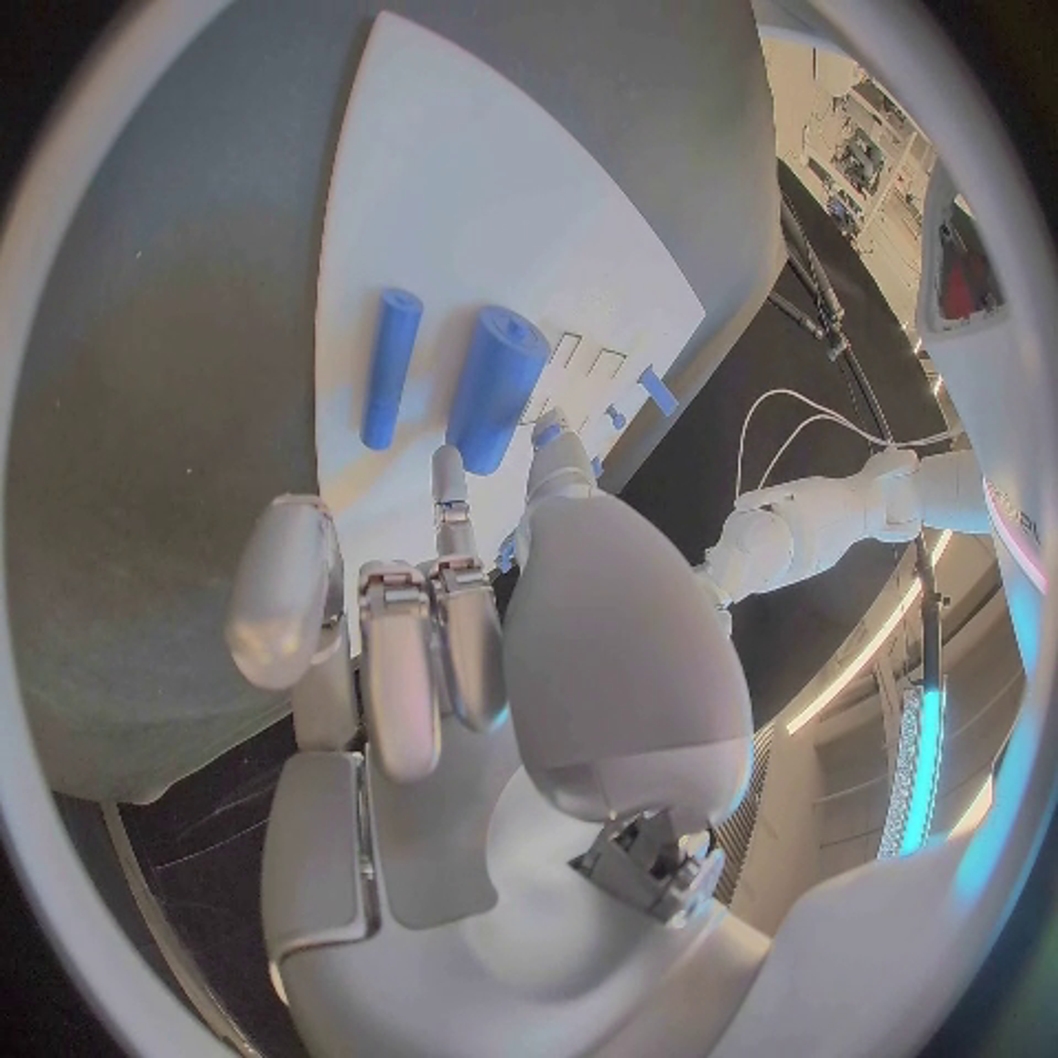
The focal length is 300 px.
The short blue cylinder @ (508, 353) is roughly 3 centimetres across.
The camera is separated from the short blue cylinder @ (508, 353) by 10 centimetres.
